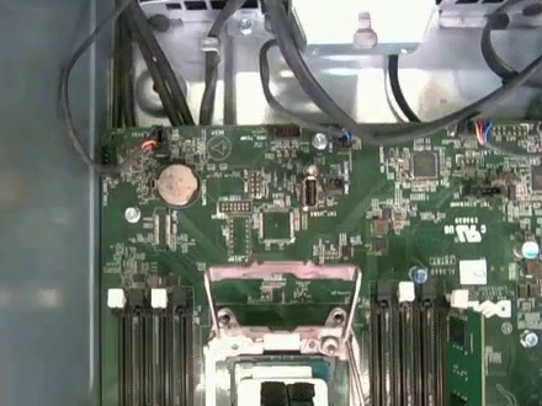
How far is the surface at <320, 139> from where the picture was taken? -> 24.4cm
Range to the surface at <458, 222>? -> 24.3cm
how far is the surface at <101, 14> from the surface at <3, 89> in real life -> 10.7cm
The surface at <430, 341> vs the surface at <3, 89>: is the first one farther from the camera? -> Yep
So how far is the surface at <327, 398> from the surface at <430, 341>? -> 5.7cm
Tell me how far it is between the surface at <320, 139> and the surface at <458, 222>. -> 7.9cm
